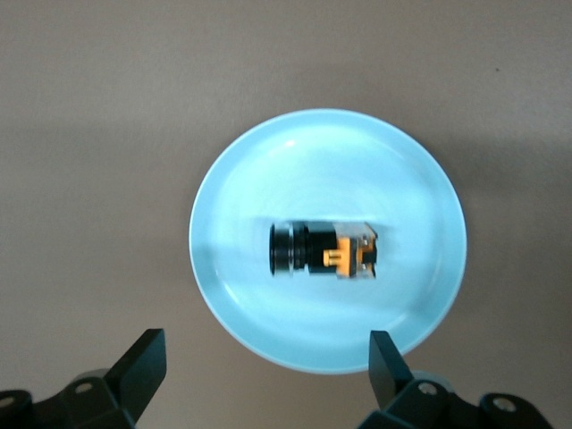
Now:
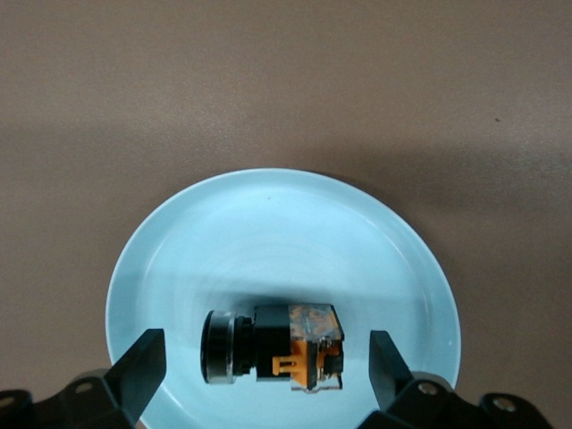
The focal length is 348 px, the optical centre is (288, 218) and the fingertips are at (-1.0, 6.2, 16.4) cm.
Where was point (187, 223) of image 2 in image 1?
[245, 165]
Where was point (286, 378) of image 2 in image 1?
[332, 271]
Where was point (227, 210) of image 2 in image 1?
[279, 149]
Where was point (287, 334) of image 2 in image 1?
[334, 235]
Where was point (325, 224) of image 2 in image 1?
[360, 156]
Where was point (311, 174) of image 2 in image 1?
[346, 113]
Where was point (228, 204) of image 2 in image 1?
[280, 144]
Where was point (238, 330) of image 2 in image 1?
[296, 234]
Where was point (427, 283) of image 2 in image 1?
[442, 203]
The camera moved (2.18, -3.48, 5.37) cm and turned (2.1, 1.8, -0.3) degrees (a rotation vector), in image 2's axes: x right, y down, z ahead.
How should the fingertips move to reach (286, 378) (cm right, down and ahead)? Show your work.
Match in image 1: (332, 271)
Lens distortion: small
Without the rotation = (332, 271) rotated by (-2.1, -1.8, 0.3) degrees = (321, 284)
Parallax in y = 284 − 378 = -94 px
Pixels from centre = 284 − 218 = 66 px
Depth = (focal length × move down − pixels from centre × move ahead) ÷ parallax = (348 × (-3.48) − 66 × 5.37) ÷ (-94) = (-1211.04 − 354.42) ÷ (-94) = -1565.46 ÷ (-94) = 16.7 cm
Right of the camera = (x − centre x) × depth ÷ focal length = (286 − 288) × 16.7 ÷ 348 = -0.1 cm
Down from the camera = (y − centre y) × depth ÷ focal length = (378 − 218) × 16.7 ÷ 348 = 7.7 cm
Offset = (right, down, depth) − fingertips = (-0.1, 7.7, 16.7) − (-1.0, 6.2, 16.4) = (0.9, 1.5, 0.3) cm
Between the fingers? maybe
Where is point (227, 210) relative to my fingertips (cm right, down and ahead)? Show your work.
Match in image 1: (279, 149)
Lens distortion: small
Without the rotation = (279, 149) rotated by (-2.1, -1.8, 0.3) degrees = (268, 162)
Parallax in y = 162 − 210 = -48 px
Pixels from centre = 162 − 218 = -56 px
Depth = (focal length × move down − pixels from centre × move ahead) ÷ parallax = (348 × (-3.48) − (-56) × 5.37) ÷ (-48) = (-1211.04 − (-300.72)) ÷ (-48) = -910.32 ÷ (-48) = 19.0 cm
Right of the camera = (x − centre x) × depth ÷ focal length = (227 − 288) × 19.0 ÷ 348 = -3.3 cm
Down from the camera = (y − centre y) × depth ÷ focal length = (210 − 218) × 19.0 ÷ 348 = -0.4 cm
Offset = (right, down, depth) − fingertips = (-3.3, -0.4, 19.0) − (-1.0, 6.2, 16.4) = (-2.3, -6.6, 2.6) cm
Between the fingers? no
